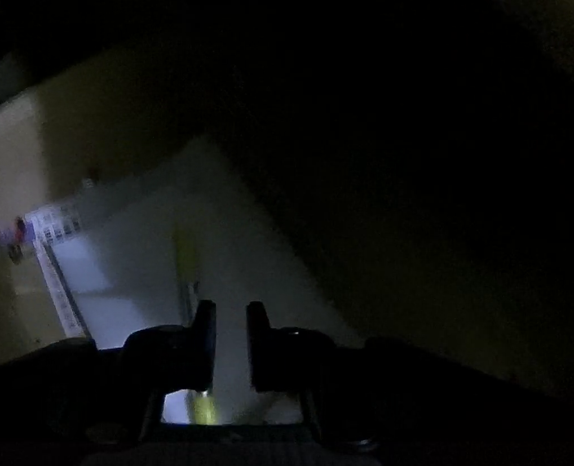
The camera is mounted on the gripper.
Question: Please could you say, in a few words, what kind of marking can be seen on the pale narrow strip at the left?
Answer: Small dark marks

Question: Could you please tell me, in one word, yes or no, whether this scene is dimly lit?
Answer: Yes

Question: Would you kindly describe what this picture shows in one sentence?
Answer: A dark, blurry view shows black gripper fingers at the bottom edge, with a pale flat surface beyond them, a thin stick with yellowish ends, and a narrow strip with small markings at the left.

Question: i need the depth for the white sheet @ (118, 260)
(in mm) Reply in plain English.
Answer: Roughly 252 mm from the viewpoint.

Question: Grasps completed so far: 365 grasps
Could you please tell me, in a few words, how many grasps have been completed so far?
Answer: 365 grasps

